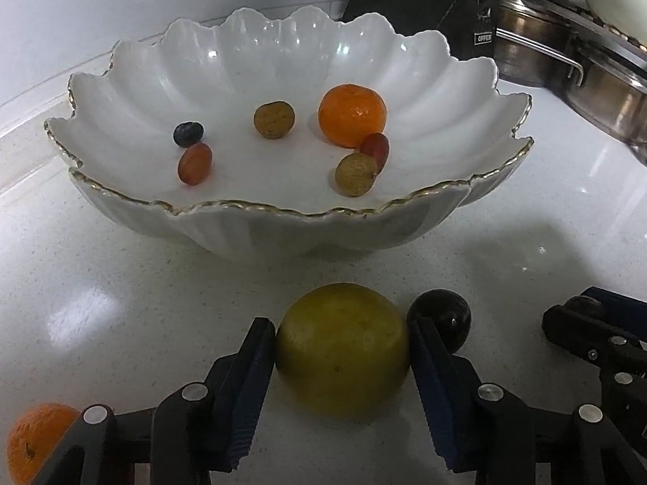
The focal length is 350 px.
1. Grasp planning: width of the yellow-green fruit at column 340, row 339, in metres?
around 0.042 metres
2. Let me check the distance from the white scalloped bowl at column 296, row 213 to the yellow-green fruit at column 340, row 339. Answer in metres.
around 0.039 metres
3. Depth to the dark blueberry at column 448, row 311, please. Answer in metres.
around 0.133 metres
